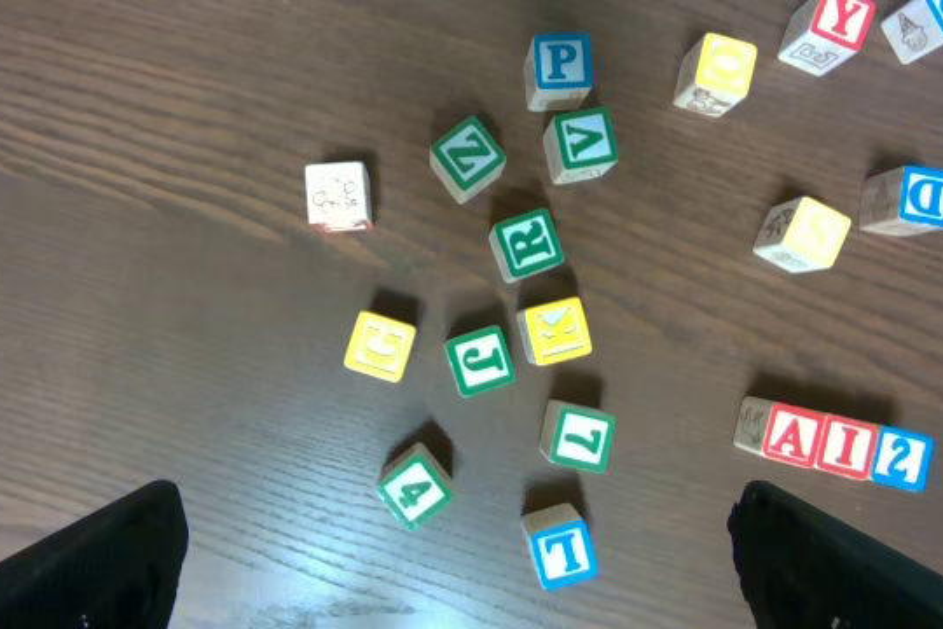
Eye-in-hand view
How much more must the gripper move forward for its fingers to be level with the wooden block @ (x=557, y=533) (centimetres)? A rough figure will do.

14 cm

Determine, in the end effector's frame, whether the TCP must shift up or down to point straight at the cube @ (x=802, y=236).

down

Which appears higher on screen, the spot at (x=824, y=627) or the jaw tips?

the jaw tips

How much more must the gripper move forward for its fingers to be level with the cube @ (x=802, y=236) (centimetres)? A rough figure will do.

22 cm

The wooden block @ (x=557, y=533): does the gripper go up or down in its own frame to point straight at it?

down

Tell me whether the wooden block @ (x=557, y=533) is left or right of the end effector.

right

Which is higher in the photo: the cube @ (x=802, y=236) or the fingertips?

the cube @ (x=802, y=236)

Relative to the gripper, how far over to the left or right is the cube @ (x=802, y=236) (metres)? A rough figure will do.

right: 0.18 m

